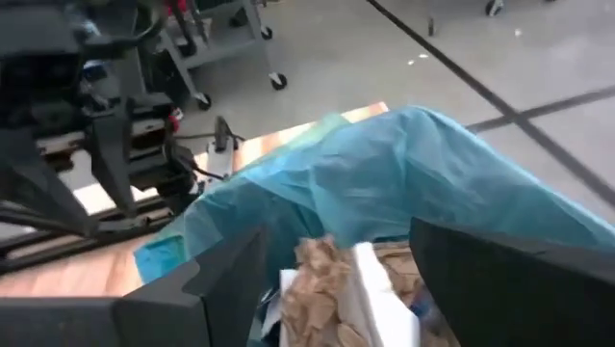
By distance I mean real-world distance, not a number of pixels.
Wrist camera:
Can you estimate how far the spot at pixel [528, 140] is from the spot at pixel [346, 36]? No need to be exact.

184 centimeters.

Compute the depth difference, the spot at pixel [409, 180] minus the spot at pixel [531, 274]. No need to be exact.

16 centimeters.

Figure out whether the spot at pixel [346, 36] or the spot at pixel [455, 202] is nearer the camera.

The spot at pixel [455, 202].

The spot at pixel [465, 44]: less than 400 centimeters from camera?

Yes.

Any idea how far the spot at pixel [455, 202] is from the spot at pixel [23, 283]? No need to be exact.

67 centimeters.

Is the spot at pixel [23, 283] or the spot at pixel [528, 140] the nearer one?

The spot at pixel [23, 283].

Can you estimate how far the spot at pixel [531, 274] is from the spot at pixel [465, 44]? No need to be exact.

267 centimeters.

